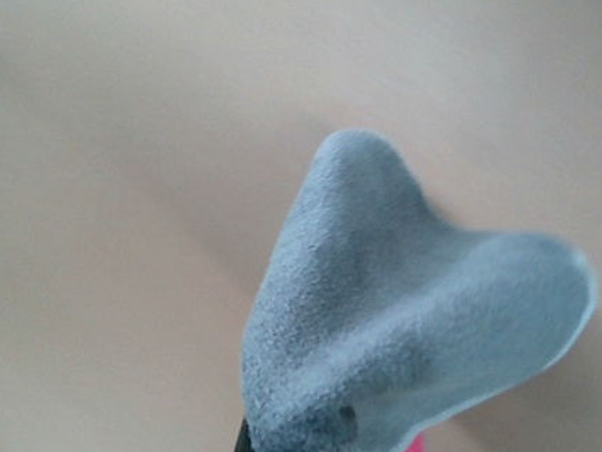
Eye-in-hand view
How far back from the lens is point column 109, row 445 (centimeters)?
52.1
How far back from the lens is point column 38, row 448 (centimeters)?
56.0
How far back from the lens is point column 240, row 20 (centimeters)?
47.5
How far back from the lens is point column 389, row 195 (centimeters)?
19.1
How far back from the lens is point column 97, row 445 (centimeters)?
52.8
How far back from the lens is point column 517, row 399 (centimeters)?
38.2
